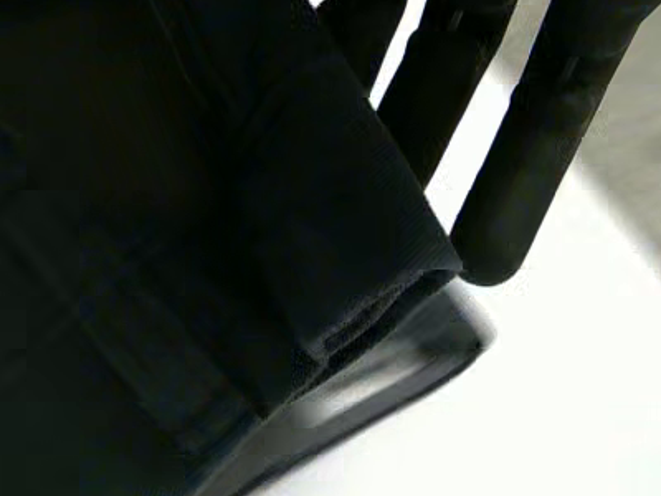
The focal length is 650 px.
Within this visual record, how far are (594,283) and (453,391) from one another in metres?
0.217

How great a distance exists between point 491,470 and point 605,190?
0.411 metres

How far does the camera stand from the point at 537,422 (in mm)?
319

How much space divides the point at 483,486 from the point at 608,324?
8.38 inches

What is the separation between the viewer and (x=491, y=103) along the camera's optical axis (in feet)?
1.812

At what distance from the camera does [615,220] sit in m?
0.577

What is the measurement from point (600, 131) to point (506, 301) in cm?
37.4

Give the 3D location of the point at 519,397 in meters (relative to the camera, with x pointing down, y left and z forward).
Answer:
(0.073, -0.092, 0.322)

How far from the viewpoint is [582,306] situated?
0.427 m

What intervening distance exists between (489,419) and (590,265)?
0.737 ft

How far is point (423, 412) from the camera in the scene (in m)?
0.272

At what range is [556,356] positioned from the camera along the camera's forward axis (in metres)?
0.369

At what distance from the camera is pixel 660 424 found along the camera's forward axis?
40.1cm

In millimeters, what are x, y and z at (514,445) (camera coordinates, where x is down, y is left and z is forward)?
(89, -83, 297)

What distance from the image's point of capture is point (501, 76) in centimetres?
61.9

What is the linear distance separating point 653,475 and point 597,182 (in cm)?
31.7

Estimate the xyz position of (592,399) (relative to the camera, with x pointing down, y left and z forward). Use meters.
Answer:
(0.084, -0.144, 0.366)

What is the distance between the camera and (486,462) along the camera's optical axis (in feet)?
0.911
